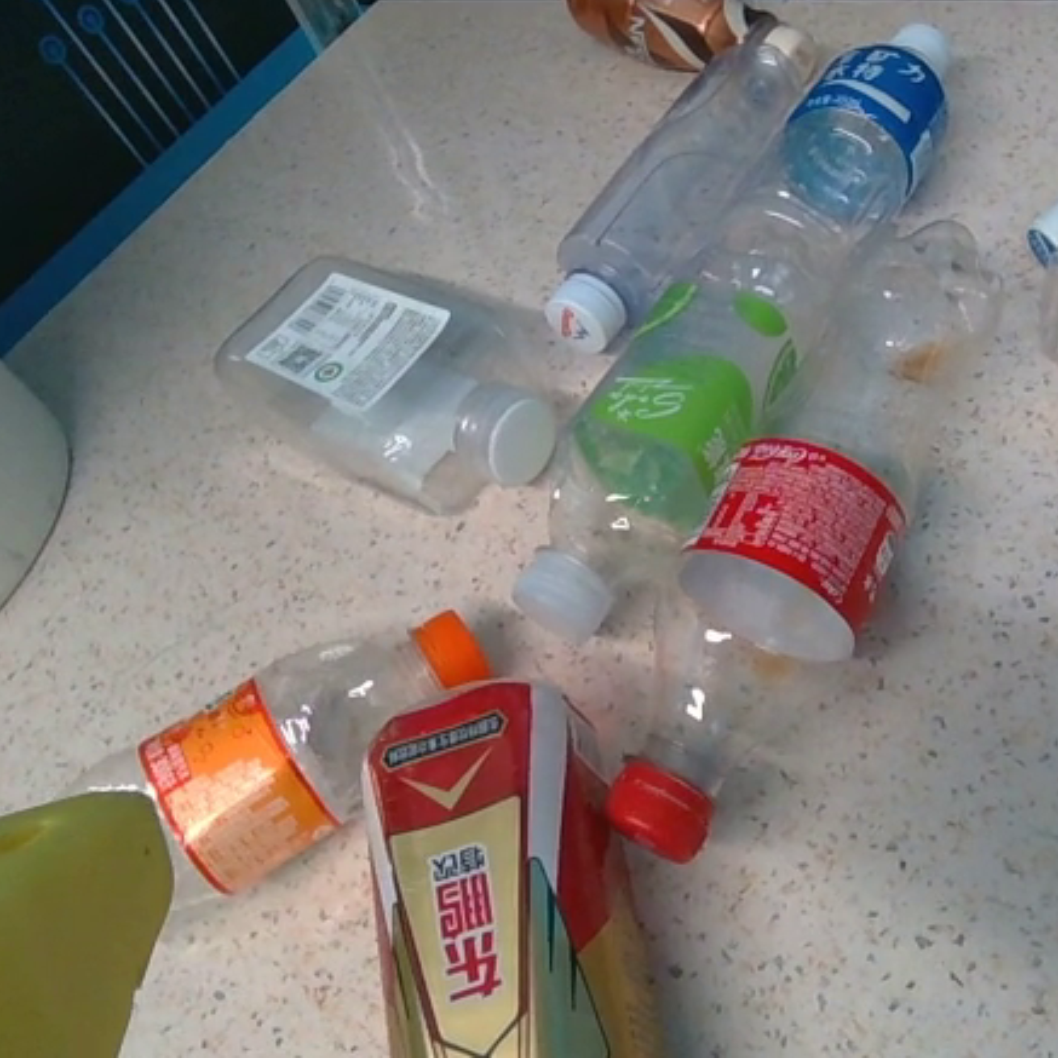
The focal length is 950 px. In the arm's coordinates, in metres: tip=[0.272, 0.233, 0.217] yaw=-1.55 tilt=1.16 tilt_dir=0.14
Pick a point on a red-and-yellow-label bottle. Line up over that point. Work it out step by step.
Red-and-yellow-label bottle: at (483, 875)
Going straight down, the gripper lands: below the picture
Gap right in the picture ~ -0.078 m
Gap up in the picture ~ 0.045 m
Picture right, in the arm's axes = (cos(yaw), sin(yaw)) = (cos(-1.55), sin(-1.55)) = (0.021, -1.000)
Picture up, in the arm's axes = (-sin(yaw), cos(yaw)) = (1.000, 0.021)
Move = gap right * picture right + gap up * picture up = -0.078 * (0.021, -1.000) + 0.045 * (1.000, 0.021) = (0.043, 0.079) m
New position = tip + move = (0.272, 0.233) + (0.043, 0.079) = (0.315, 0.312) m
Distance to move = sqrt(0.043**2 + 0.079**2) = 0.090 m
Lined up before moving (within 0.02 m)? 0.090 >= 0.02, so no
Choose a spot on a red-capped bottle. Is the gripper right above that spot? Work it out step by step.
Red-capped bottle: at (790, 533)
Going straight down, the gripper lands: below the picture
Gap right in the picture ~ 0.011 m
Gap up in the picture ~ 0.136 m
Picture right, in the arm's axes = (cos(yaw), sin(yaw)) = (cos(-1.55), sin(-1.55)) = (0.021, -1.000)
Picture up, in the arm's axes = (-sin(yaw), cos(yaw)) = (1.000, 0.021)
Move = gap right * picture right + gap up * picture up = 0.011 * (0.021, -1.000) + 0.136 * (1.000, 0.021) = (0.136, -0.008) m
New position = tip + move = (0.272, 0.233) + (0.136, -0.008) = (0.408, 0.225) m
Distance to move = sqrt(0.136**2 + (-0.008)**2) = 0.136 m
Lined up (within 0.02 m)? 0.136 >= 0.02, so no
